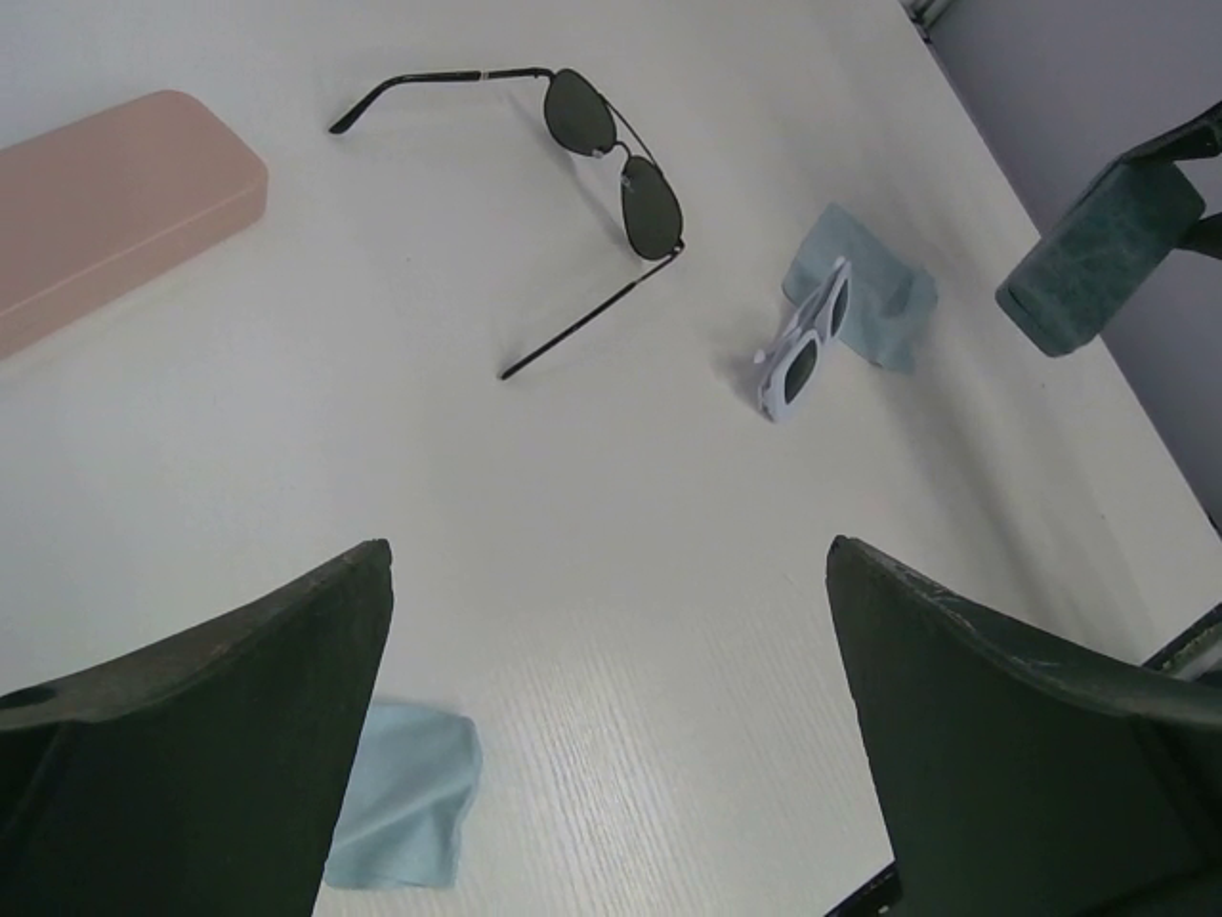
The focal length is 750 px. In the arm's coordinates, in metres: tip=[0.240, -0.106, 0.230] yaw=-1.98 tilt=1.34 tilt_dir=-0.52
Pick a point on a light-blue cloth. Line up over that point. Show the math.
Light-blue cloth: pixel (413, 782)
Spot straight below the gripper: (413, 695)
Error right in the picture ≈ 0.003 m
Error up in the picture ≈ -0.036 m
Picture right, in the arm's axes = (cos(yaw), sin(yaw)) = (cos(-1.98), sin(-1.98)) = (-0.398, -0.917)
Picture up, in the arm's axes = (-sin(yaw), cos(yaw)) = (0.917, -0.398)
Move = error right · picture right + error up · picture up = 0.003 · (-0.398, -0.917) + (-0.036) · (0.917, -0.398) = (-0.034, 0.012) m
New position = tip + move = (0.240, -0.106) + (-0.034, 0.012) = (0.206, -0.094) m
Distance to move = √((-0.034)² + 0.012²) = 0.036 m
Lined up already (within 0.02 m)? 0.036 ≥ 0.02, so no
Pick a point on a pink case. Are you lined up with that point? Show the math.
Pink case: pixel (125, 191)
Spot straight below the gripper: (413, 695)
Error right in the picture ≈ -0.155 m
Error up in the picture ≈ 0.205 m
Picture right, in the arm's axes = (cos(yaw), sin(yaw)) = (cos(-1.98), sin(-1.98)) = (-0.398, -0.917)
Picture up, in the arm's axes = (-sin(yaw), cos(yaw)) = (0.917, -0.398)
Move = error right · picture right + error up · picture up = -0.155 · (-0.398, -0.917) + 0.205 · (0.917, -0.398) = (0.250, 0.061) m
New position = tip + move = (0.240, -0.106) + (0.250, 0.061) = (0.490, -0.045) m
Distance to move = √(0.250² + 0.061²) = 0.257 m
Lined up (within 0.02 m)? 0.257 ≥ 0.02, so no
